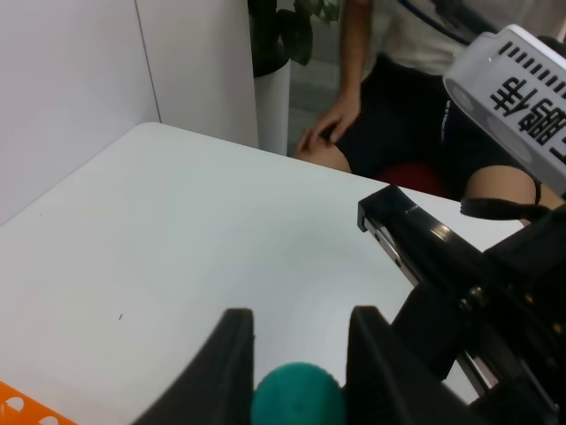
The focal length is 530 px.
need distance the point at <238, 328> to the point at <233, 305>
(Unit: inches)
It's about 17.7 inches.

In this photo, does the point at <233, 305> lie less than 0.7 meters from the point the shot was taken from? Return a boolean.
True

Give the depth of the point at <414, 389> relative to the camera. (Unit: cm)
Maybe 8.7 centimeters.

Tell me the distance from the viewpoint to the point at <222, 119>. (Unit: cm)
109.5 centimeters, roughly.

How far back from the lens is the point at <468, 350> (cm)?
Around 19.9 centimeters.

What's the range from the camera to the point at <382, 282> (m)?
Its depth is about 0.576 meters.

